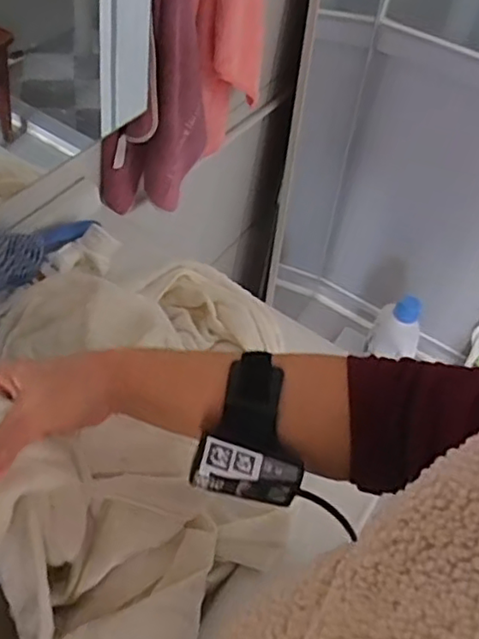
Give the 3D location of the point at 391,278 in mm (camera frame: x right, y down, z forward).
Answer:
(432, -127, 1876)

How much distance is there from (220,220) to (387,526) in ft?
3.72

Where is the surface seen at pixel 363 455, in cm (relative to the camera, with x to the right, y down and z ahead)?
(8.2, 9.0, 44.7)

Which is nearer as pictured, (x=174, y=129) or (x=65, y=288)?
(x=65, y=288)

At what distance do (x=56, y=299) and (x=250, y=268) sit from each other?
0.92 meters

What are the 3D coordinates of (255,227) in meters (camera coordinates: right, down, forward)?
(0.034, -0.220, 1.478)

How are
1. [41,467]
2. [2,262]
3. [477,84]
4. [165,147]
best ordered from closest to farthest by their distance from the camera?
[41,467]
[2,262]
[165,147]
[477,84]

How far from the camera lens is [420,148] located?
1635 millimetres

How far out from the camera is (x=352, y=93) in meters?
1.59

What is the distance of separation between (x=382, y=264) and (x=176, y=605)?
148.5 cm

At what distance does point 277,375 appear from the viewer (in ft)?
1.45

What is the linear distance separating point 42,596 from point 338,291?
160.8cm

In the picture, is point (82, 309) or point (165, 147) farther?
point (165, 147)

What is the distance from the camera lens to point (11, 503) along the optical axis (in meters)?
0.39

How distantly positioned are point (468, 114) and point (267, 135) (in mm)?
473

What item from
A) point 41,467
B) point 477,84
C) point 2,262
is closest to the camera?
point 41,467

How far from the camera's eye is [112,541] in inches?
20.68

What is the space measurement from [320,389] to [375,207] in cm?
149.9

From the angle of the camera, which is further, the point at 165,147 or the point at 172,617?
the point at 165,147

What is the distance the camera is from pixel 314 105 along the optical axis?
1.63 metres

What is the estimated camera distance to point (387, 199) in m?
1.82

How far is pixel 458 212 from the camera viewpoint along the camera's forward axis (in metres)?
1.66

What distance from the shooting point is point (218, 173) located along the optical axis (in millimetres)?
1314
